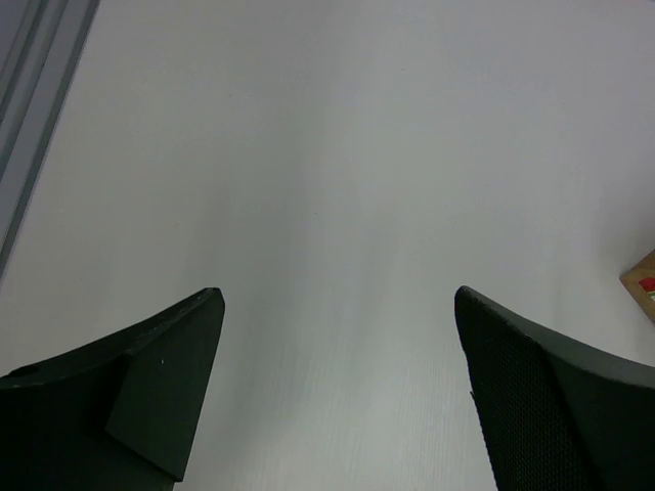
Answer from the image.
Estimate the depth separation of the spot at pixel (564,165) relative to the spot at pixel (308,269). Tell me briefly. Roughly 7.4 cm.
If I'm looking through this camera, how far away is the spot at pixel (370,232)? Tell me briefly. About 42.1 cm.
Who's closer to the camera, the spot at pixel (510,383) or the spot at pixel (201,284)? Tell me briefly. The spot at pixel (510,383), it seems.
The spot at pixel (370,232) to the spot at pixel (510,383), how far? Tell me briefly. Roughly 32.3 cm.
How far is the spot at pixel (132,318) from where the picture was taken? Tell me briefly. Close to 36.8 cm.
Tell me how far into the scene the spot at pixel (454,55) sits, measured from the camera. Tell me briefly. Roughly 48.4 cm.
